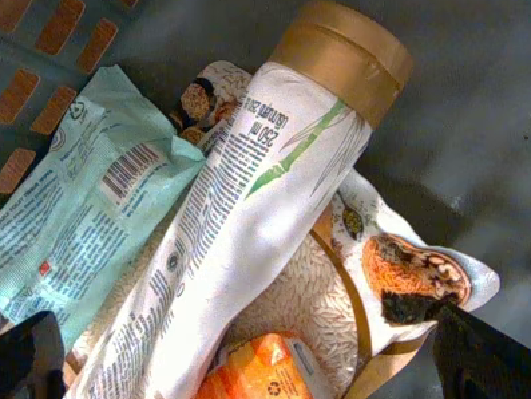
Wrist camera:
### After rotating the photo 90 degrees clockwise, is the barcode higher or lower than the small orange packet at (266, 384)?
higher

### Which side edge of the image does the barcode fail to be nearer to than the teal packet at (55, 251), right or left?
left

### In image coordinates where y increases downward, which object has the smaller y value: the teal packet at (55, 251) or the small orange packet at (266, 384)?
the teal packet

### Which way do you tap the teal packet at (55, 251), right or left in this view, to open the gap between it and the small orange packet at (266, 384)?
left

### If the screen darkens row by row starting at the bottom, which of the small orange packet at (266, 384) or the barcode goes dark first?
the small orange packet

